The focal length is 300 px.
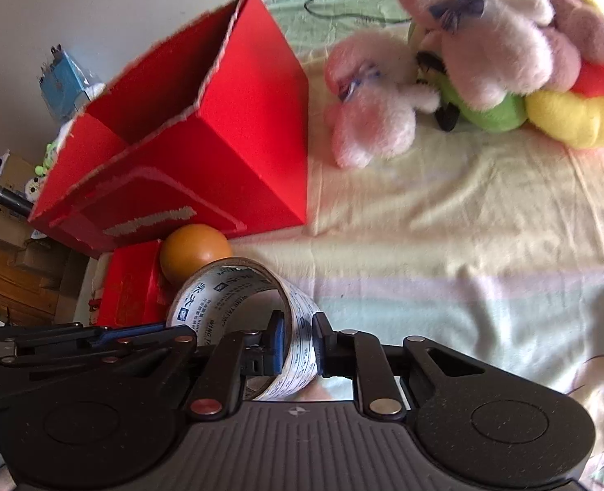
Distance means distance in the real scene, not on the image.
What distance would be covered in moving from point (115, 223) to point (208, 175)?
0.402ft

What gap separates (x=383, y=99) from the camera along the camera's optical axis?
19.5cm

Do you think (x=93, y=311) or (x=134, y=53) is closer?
(x=93, y=311)

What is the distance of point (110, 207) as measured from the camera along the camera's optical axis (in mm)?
198

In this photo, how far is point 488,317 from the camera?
0.518ft

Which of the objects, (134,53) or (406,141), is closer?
(406,141)

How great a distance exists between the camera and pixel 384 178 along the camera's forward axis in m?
0.22

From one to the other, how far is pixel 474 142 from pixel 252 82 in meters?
0.17

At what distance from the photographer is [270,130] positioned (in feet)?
0.64

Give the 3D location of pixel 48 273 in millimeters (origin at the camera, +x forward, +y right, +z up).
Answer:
(1014, -1135, -128)

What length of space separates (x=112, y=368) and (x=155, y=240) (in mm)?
192

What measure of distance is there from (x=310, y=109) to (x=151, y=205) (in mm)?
181

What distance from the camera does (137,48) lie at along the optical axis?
25.33 inches

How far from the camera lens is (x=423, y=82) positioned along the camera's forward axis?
0.20 meters

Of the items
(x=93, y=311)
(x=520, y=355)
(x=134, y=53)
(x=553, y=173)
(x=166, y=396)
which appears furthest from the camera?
(x=134, y=53)

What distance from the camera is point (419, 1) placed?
0.13 metres

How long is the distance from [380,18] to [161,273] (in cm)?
40.2

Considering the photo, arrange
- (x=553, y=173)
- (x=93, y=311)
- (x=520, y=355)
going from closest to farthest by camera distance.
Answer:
(x=520, y=355), (x=553, y=173), (x=93, y=311)

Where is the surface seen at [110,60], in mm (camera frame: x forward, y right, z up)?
(666, -582, 561)

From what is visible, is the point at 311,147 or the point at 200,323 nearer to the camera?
the point at 200,323

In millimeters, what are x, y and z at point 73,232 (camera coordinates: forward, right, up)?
(261, -245, 13)

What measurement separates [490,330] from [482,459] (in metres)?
0.14

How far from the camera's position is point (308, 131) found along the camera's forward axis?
27.4cm
